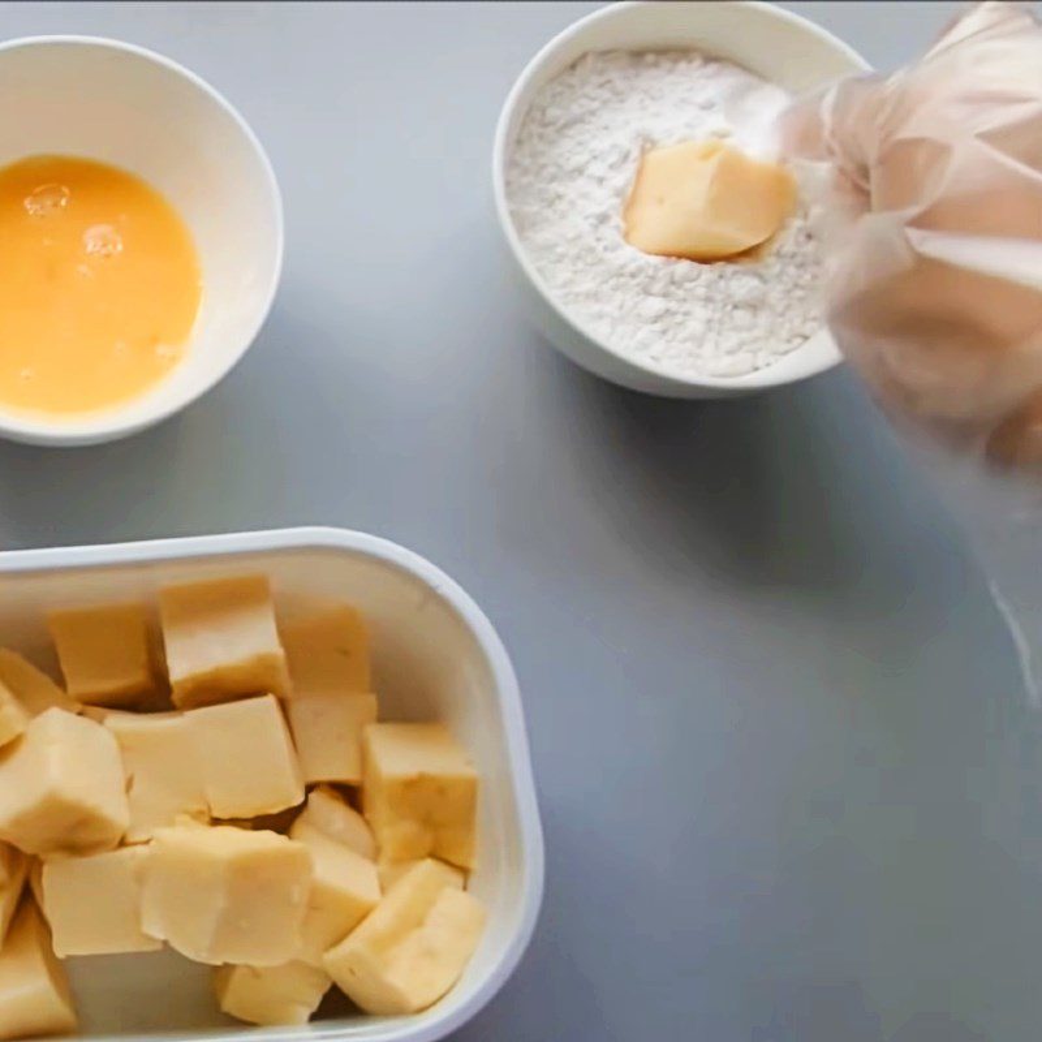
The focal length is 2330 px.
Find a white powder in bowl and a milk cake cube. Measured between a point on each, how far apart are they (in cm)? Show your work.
White powder in bowl: pixel (595, 192), depth ≈ 63.5 cm
Milk cake cube: pixel (222, 641), depth ≈ 58.3 cm
Offset in the image plane ≈ 15.3 cm
Depth offset = 63.5 - 58.3 = 5.2 cm
Total distance = √(offset in the image plane² + depth offset²) = √(15.3² + 5.2²) = 16.2 cm
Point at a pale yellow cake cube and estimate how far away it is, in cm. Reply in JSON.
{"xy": [706, 202], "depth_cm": 61.9}
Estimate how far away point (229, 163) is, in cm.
62.2
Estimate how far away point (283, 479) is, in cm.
64.2
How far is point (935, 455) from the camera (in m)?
0.58
